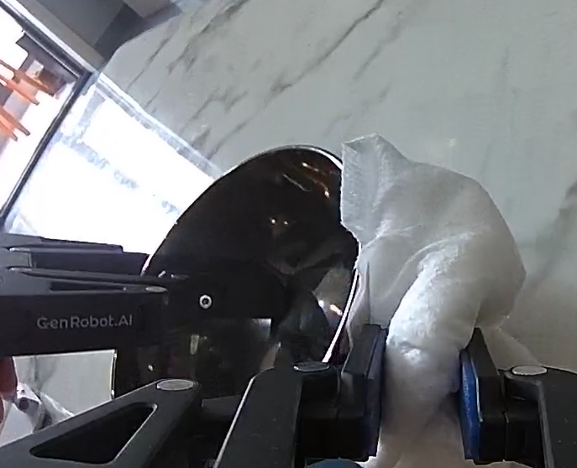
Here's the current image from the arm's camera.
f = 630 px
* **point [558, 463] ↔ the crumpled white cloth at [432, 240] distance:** 80 mm
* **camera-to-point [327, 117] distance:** 367 mm
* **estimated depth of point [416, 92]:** 320 mm
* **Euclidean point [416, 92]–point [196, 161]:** 199 mm
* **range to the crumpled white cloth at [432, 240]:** 140 mm
